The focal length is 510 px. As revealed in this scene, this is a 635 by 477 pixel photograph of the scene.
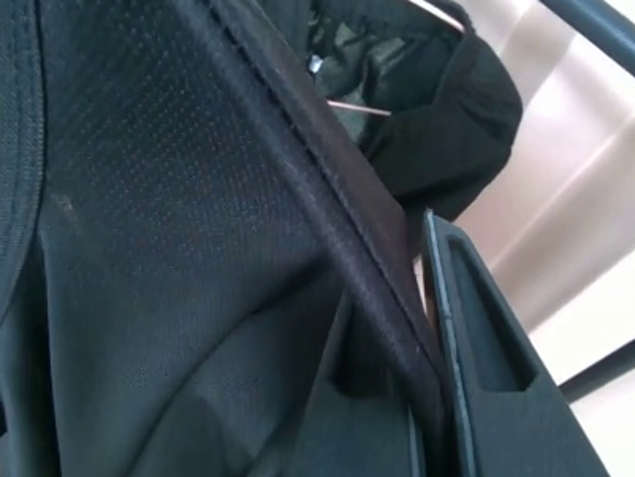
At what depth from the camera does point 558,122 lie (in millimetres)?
580

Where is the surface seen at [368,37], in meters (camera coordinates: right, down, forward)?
(0.047, -0.183, 0.467)

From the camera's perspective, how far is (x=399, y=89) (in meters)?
0.51

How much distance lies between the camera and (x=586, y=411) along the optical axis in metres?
0.77

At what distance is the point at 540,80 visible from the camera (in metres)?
0.57

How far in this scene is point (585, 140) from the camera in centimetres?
56.6

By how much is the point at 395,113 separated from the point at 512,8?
194mm

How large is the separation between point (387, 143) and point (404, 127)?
2.4cm

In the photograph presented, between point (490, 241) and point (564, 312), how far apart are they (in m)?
0.15

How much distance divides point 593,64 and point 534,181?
0.16 m

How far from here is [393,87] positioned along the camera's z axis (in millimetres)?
511

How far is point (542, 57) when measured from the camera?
0.56 meters

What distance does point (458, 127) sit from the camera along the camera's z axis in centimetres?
50.7

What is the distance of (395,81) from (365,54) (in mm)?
42

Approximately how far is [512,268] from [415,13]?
42.8 cm

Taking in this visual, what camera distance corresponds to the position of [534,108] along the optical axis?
0.59 m

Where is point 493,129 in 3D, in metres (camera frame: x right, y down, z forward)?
(0.179, -0.112, 0.508)

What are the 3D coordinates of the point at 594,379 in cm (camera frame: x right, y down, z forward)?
(23.1, 11.8, 40.2)
